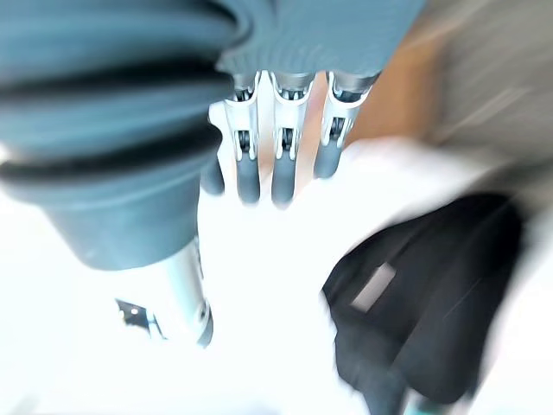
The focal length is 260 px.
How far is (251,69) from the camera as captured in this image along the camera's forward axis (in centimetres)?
7.0

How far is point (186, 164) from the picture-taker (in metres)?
0.06

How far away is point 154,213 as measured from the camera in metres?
0.07

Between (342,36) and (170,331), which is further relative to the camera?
(170,331)

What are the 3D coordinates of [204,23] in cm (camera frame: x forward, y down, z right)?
(4.9, -3.6, -1.2)

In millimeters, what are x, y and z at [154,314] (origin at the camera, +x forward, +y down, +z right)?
(94, 35, -41)

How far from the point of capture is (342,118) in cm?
12.0

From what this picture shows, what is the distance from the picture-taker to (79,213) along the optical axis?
0.199ft

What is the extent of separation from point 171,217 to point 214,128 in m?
0.03

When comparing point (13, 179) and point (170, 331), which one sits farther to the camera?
point (170, 331)

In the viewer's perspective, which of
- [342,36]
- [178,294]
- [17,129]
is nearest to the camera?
[17,129]

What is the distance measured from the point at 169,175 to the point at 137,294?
0.05 m

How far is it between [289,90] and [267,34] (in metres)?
0.06

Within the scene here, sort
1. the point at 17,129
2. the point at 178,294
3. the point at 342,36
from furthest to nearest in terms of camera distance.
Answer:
the point at 178,294 > the point at 342,36 > the point at 17,129

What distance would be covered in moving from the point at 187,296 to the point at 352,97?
0.10m

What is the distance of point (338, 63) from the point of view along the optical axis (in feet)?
0.25

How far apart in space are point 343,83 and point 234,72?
5.4 cm

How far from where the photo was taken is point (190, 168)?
0.210 feet

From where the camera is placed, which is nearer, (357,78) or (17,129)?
(17,129)

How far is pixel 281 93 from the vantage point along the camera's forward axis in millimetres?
120

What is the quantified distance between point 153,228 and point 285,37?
0.192 feet

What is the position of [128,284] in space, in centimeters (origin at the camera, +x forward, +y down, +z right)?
(8.2, 2.1, -4.4)

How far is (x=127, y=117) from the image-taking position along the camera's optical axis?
50mm
